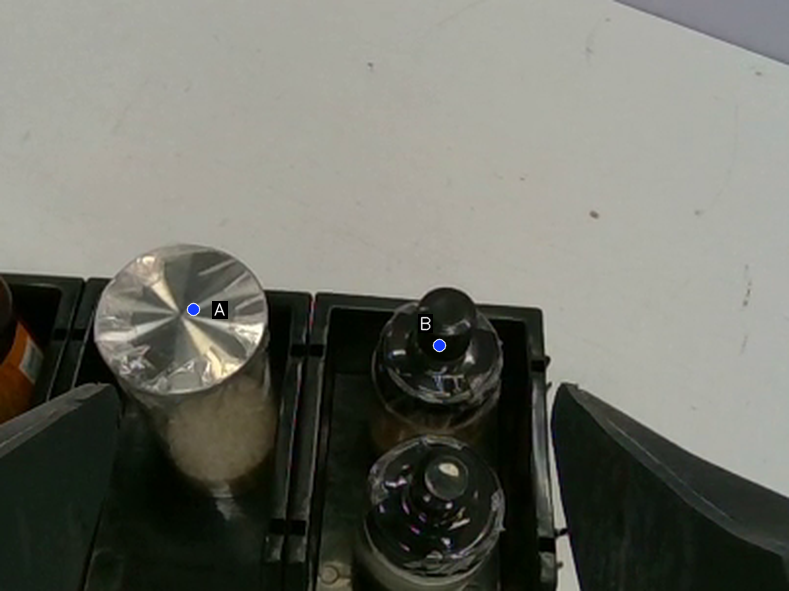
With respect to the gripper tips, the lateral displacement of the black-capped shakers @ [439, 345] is 1.5 inches right.
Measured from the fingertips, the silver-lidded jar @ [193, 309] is 6.8 inches away.
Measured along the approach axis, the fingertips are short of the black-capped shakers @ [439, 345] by 4.7 inches.
